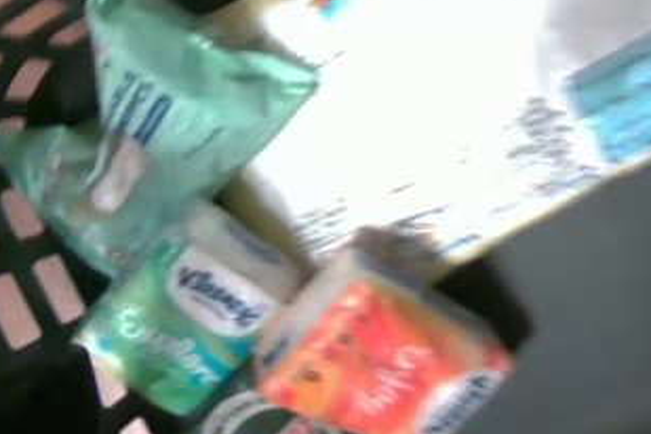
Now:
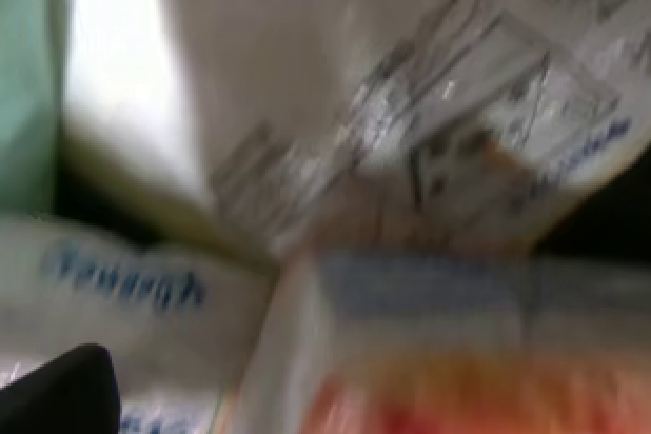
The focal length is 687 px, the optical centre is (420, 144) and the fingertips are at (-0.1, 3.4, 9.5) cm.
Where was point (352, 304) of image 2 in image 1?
[364, 264]
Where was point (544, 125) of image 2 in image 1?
[445, 228]
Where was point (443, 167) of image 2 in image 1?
[403, 233]
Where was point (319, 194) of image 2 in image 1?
[348, 232]
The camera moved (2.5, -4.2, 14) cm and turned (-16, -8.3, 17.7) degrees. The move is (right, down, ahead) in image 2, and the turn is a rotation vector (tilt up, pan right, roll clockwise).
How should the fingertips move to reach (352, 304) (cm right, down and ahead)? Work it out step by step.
Match in image 1: (364, 264)
Lens distortion: small
With the camera's turn undone = (364, 264) rotated by (16, 8.3, -17.7) degrees = (472, 69)
Shift in y = 69 - 304 = -235 px
Pixels from centre = 69 - 144 = -75 px
Depth = (focal length * move down - pixels from centre * move ahead) / shift = (687 * (-4.2) - (-75) * 14) / (-235) = (-2885.4 - (-1050)) / (-235) = -1835.4 / (-235) = 7.8 cm
Right of the camera = (x - centre x) * depth / focal length = (352 - 420) * 7.8 / 687 = -0.8 cm
Down from the camera = (y - centre y) * depth / focal length = (304 - 144) * 7.8 / 687 = 1.8 cm
Offset = (right, down, depth) - fingertips = (-0.8, 1.8, 7.8) - (-0.1, 3.4, 9.5) = (-0.7, -1.6, -1.7) cm
Between the fingers? no
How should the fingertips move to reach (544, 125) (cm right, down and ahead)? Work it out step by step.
Match in image 1: (445, 228)
Lens distortion: small
With the camera's turn undone = (445, 228) rotated by (16, 8.3, -17.7) degrees = (541, 10)
Shift in y = 10 - 125 = -115 px
Pixels from centre = 10 - 144 = -134 px
Depth = (focal length * move down - pixels from centre * move ahead) / shift = (687 * (-4.2) - (-134) * 14) / (-115) = (-2885.4 - (-1876)) / (-115) = -1009.4 / (-115) = 8.8 cm
Right of the camera = (x - centre x) * depth / focal length = (544 - 420) * 8.8 / 687 = 1.6 cm
Down from the camera = (y - centre y) * depth / focal length = (125 - 144) * 8.8 / 687 = -0.2 cm
Offset = (right, down, depth) - fingertips = (1.6, -0.2, 8.8) - (-0.1, 3.4, 9.5) = (1.7, -3.6, -0.7) cm
Between the fingers? no
